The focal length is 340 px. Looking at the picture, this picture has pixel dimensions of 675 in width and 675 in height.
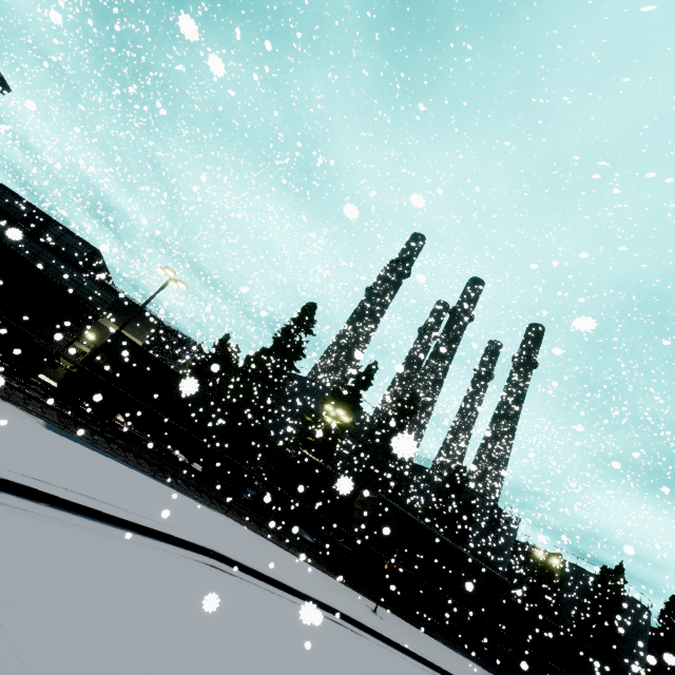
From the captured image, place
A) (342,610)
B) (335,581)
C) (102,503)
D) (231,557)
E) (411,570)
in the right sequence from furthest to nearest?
1. (411,570)
2. (335,581)
3. (342,610)
4. (231,557)
5. (102,503)

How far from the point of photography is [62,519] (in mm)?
6324

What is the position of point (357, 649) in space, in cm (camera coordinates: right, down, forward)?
(58, 933, 1010)

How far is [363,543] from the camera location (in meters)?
19.1

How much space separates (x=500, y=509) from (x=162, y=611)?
45096 millimetres

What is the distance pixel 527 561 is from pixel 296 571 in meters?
49.4

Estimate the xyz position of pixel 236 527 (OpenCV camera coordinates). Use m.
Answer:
(-4.30, 8.12, 14.40)

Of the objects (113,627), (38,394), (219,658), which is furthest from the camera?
(38,394)

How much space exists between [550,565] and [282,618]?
42563 millimetres

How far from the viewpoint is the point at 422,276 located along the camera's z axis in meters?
4.45

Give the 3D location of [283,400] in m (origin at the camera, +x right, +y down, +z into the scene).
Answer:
(-6.21, 7.17, 38.56)

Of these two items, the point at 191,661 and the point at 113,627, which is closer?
the point at 113,627

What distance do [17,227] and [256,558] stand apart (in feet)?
102

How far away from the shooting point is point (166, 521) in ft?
30.3

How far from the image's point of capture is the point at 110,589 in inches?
209

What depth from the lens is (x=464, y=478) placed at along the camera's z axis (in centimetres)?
3775

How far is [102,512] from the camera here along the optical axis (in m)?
7.43

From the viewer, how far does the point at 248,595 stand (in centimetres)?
875

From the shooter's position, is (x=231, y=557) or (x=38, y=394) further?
(x=38, y=394)

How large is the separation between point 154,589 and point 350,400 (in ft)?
83.3

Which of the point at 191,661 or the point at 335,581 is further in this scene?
the point at 335,581

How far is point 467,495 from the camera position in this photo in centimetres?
4125

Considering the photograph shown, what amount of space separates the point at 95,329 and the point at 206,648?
26.8 m
